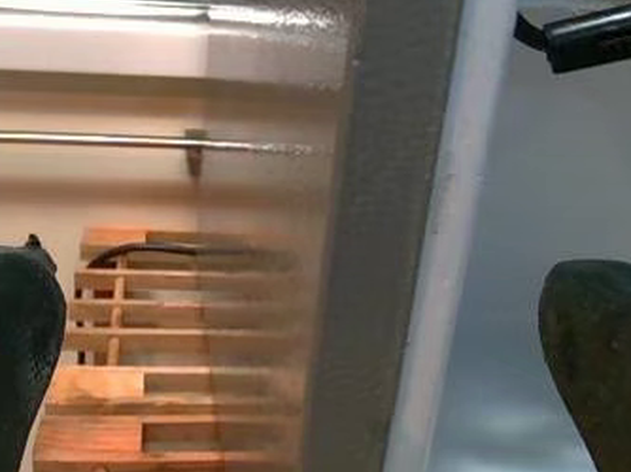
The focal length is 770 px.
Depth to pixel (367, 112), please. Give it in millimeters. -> Somewhere near 165 mm.
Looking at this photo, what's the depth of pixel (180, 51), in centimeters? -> 57.1 cm from the camera.
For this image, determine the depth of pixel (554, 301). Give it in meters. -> About 0.102 m.
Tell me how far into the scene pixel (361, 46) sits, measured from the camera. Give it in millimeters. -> 159 mm, roughly.
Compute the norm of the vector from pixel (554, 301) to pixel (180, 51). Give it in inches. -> They're about 20.1 in apart.
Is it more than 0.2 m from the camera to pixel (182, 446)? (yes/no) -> Yes.
